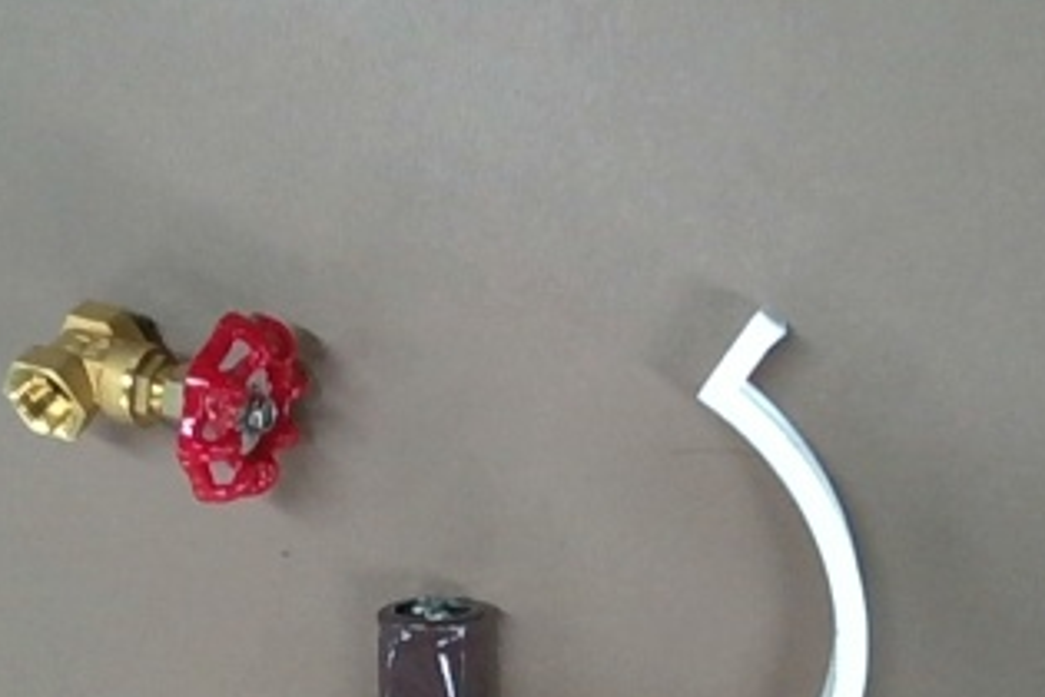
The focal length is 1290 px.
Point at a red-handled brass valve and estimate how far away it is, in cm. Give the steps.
Position in the image: (233, 396)
Edges: (60, 336), (296, 433)
Size in pixels = sqrt((296 - 60)^2 + (433 - 336)^2) = 255 px
Actual size ≈ 7.0 cm
Depth = focal length * actual size / size in pixels = 1290 * 7.0 / 255 = 35.4 cm
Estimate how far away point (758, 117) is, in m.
0.323
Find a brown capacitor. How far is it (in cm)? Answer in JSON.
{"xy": [432, 638], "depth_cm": 34.6}
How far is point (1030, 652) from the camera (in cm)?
33.2
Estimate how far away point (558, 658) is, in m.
0.362
